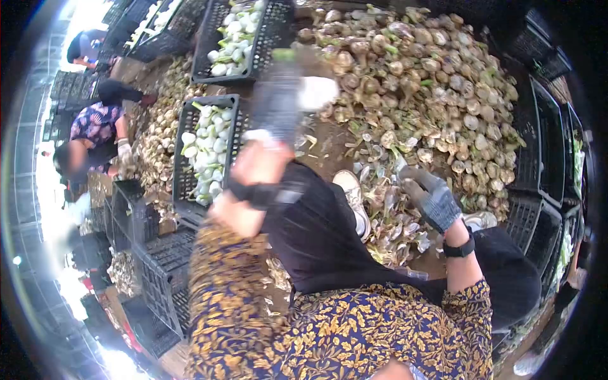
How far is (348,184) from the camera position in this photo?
622 millimetres

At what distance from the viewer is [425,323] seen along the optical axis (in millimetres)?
178

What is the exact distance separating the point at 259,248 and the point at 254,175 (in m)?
0.117

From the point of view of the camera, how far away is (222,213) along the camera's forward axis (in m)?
0.222

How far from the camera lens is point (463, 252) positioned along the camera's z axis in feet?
0.686

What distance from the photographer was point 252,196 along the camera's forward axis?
0.222 m

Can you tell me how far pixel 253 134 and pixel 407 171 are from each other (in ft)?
0.839

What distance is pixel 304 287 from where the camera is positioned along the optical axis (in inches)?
14.40

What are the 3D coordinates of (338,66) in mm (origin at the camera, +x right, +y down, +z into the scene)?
(121, -414, 542)

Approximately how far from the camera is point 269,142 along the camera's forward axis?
0.195m

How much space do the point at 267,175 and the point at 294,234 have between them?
154mm

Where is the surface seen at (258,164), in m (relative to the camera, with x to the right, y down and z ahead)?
(-0.047, -0.029, 0.205)

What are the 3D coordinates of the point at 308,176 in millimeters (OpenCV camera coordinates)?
(13, -27, 364)

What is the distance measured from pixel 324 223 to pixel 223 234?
178mm

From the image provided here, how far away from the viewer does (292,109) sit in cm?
18.9

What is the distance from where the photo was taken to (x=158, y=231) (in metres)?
1.078

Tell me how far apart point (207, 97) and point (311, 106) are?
1.729 feet

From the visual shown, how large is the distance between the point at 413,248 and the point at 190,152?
0.902 m
